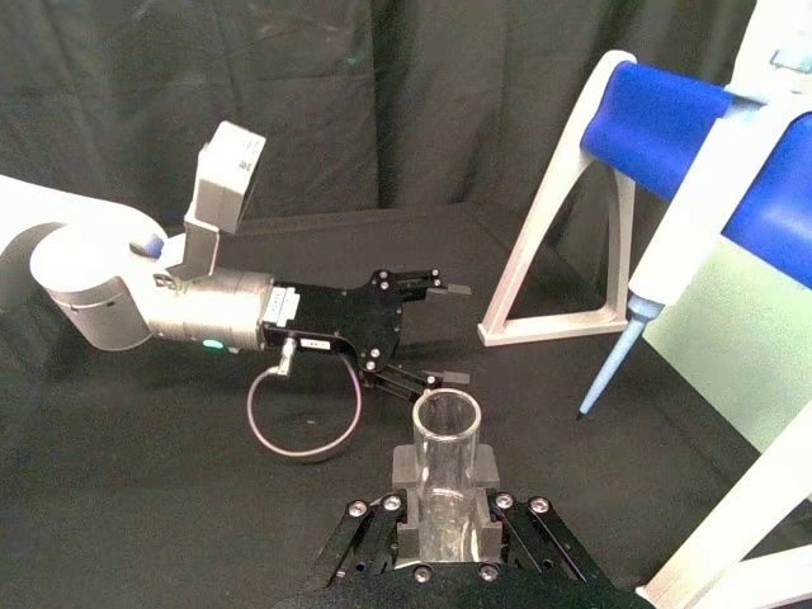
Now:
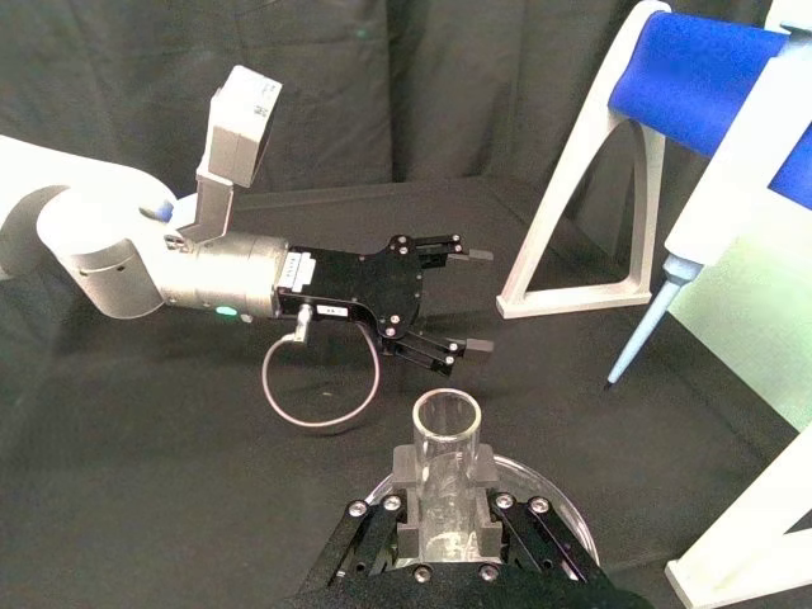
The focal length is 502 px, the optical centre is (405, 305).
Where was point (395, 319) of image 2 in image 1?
[375, 352]
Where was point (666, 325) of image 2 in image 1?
[640, 353]
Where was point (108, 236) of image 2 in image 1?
[99, 274]
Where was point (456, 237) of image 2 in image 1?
[435, 272]
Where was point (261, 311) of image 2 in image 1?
[247, 344]
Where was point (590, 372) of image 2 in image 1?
[566, 399]
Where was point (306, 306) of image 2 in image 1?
[290, 340]
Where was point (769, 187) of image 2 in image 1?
[722, 233]
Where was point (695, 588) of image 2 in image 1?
out of view
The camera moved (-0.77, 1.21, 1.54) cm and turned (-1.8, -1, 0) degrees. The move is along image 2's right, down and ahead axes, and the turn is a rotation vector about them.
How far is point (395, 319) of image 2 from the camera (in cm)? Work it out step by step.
In image 1: (375, 352)
Lens distortion: small
Without the rotation = (375, 352) rotated by (1.8, 1, 0) degrees = (384, 336)
Parallax in y = 336 − 319 = 17 px
Pixels from centre = 336 − 305 = 31 px
Depth = (focal length × move down − pixels from centre × move ahead) / parallax = (502 × 1.21 − 31 × 1.54) / 17 = (607.42 − 47.74) / 17 = 559.68 / 17 = 32.9 cm
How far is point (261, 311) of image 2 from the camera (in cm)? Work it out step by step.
In image 1: (247, 344)
Lens distortion: small
Without the rotation = (247, 344) rotated by (1.8, 1, 0) degrees = (257, 328)
Parallax in y = 328 − 311 = 17 px
Pixels from centre = 328 − 305 = 23 px
Depth = (focal length × move down − pixels from centre × move ahead) / parallax = (502 × 1.21 − 23 × 1.54) / 17 = (607.42 − 35.42) / 17 = 572 / 17 = 33.6 cm
